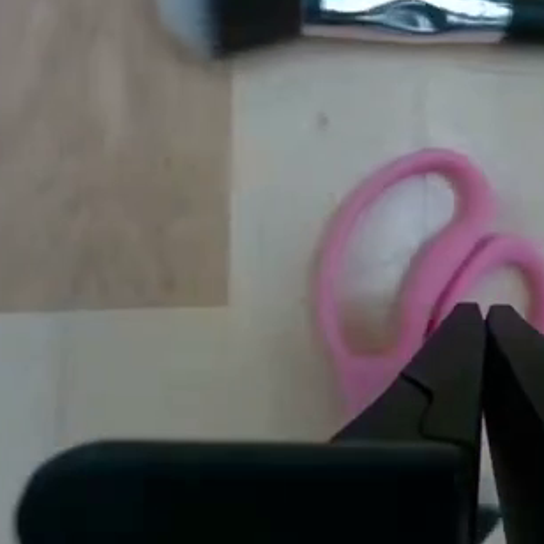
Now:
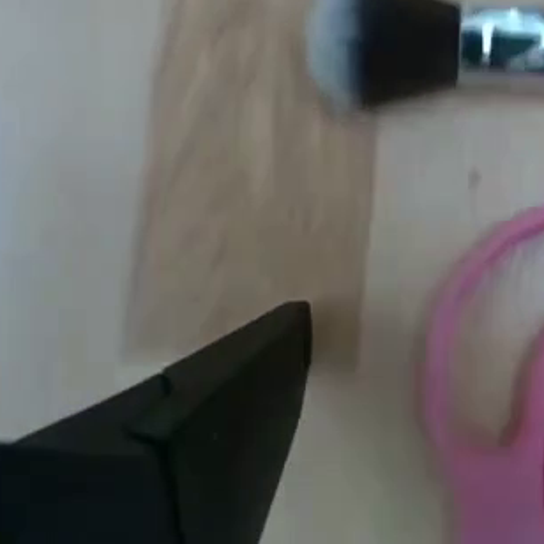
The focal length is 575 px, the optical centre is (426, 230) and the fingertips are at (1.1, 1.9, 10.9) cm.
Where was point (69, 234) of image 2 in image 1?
out of view
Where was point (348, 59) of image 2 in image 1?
[205, 9]
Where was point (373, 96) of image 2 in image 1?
[229, 43]
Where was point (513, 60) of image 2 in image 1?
[350, 16]
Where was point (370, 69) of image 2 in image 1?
[226, 18]
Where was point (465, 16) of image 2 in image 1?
out of view
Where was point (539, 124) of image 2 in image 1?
[375, 71]
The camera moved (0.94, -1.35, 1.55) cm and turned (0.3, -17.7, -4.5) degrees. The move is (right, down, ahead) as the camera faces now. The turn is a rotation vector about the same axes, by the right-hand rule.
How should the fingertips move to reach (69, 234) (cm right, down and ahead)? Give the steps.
Match in image 1: out of view, so can't triangulate
Estimated depth ≈ 11.0 cm
Right of the camera = (x - centre x) · depth / focal length = (69 - 426) · 11.0 / 575 = -6.8 cm
Down from the camera = (y - centre y) · depth / focal length = (234 - 230) · 11.0 / 575 = 0.1 cm
Offset = (right, down, depth) - fingertips = (-6.8, 0.1, 11.0) - (1.1, 1.9, 10.9) = (-7.9, -1.8, 0.1) cm
If I closed now, would that point be between the fingertips? no
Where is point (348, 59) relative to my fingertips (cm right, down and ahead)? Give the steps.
Match in image 1: (205, 9)
Lens distortion: small
Without the rotation = (205, 9) rotated by (-0.3, 17.7, 4.5) degrees = (409, 17)
Parallax in x = 409 - 348 = 61 px
Pixels from centre = 409 - 426 = -17 px
Depth = (focal length · move right - pixels from centre · move ahead) / parallax = (575 · 0.94 - (-17) · 1.55) / 61 = (540.5 - (-26.35)) / 61 = 566.85 / 61 = 9.3 cm
Right of the camera = (x - centre x) · depth / focal length = (348 - 426) · 9.3 / 575 = -1.3 cm
Down from the camera = (y - centre y) · depth / focal length = (59 - 230) · 9.3 / 575 = -2.8 cm
Offset = (right, down, depth) - fingertips = (-1.3, -2.8, 9.3) - (1.1, 1.9, 10.9) = (-2.4, -4.7, -1.6) cm
If I closed now, would that point be between the fingertips? no
